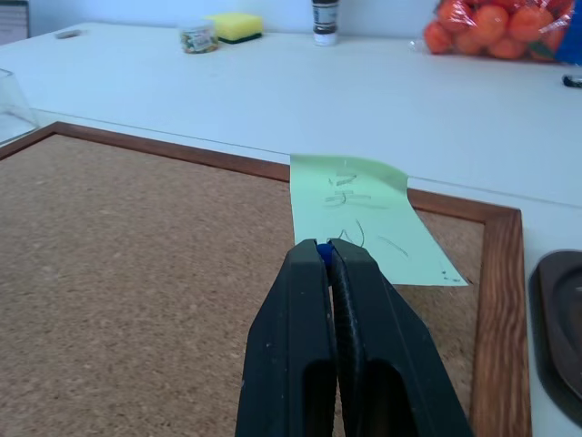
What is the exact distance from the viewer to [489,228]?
19.0 centimetres

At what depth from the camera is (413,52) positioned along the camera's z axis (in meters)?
0.50

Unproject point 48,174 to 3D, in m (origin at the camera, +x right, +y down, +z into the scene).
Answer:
(-0.176, -0.034, 0.266)

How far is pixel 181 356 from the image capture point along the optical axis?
0.14 m

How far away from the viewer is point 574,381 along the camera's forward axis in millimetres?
127

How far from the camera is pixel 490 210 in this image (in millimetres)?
199

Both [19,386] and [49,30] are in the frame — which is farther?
[49,30]

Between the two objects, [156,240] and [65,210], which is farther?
[65,210]

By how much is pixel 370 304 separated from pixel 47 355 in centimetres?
14.3

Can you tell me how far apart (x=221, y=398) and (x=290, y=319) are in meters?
0.08

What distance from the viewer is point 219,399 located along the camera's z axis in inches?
5.09

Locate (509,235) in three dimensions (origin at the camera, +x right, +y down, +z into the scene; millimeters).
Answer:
(117, 8, 183)

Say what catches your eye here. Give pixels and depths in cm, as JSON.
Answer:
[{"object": "green note", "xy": [366, 217], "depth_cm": 13.7}]

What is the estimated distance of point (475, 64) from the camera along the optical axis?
1.481ft

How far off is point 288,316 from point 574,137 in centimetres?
33.9

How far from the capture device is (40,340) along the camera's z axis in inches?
5.99

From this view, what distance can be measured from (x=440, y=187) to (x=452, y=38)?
0.33 metres
